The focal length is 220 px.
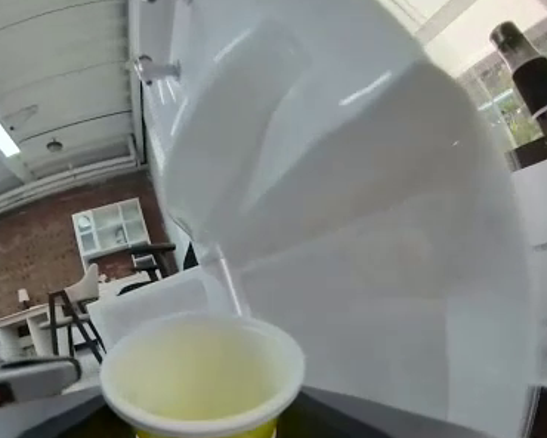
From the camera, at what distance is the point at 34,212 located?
2.218 meters

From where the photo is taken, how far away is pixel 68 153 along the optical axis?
7.946 ft

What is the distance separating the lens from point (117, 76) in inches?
79.02

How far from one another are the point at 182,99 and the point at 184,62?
1.99 inches

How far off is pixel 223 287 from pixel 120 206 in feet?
10.748

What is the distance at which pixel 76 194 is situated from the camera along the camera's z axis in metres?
2.628

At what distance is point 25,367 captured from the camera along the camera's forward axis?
0.077 metres

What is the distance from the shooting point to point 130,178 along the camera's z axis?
311.9 cm

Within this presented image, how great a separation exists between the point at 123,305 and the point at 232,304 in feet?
0.705

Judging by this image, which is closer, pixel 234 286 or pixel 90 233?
pixel 234 286

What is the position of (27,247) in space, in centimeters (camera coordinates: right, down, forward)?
(-357.5, 22.0, 201.2)

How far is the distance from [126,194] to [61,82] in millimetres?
1836

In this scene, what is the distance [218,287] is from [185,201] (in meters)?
0.154

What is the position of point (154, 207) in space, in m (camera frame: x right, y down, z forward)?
(-1.794, -0.231, 3.121)

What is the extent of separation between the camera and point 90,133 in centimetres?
243.6

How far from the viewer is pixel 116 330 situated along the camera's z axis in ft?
1.023

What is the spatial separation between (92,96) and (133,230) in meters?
1.839

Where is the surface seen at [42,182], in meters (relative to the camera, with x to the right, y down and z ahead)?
(-3.168, -0.733, 2.130)

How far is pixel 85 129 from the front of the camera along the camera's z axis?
230.5 centimetres
